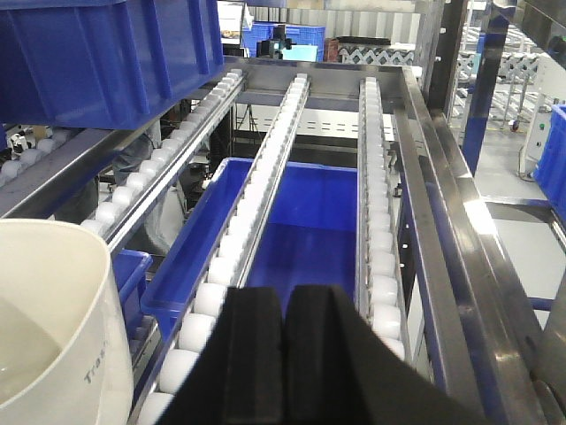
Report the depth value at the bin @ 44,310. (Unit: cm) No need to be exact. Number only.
30
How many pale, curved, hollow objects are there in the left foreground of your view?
There is one.
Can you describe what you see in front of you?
I see a metal rack with rows of white rollers, with plastic bins on and below it, a pale curved object at the left and a dark gripper at the bottom.
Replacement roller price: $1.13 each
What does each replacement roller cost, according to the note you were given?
Each replacement roller costs $1.13.
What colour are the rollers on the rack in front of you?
White
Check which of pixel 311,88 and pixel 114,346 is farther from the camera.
pixel 311,88
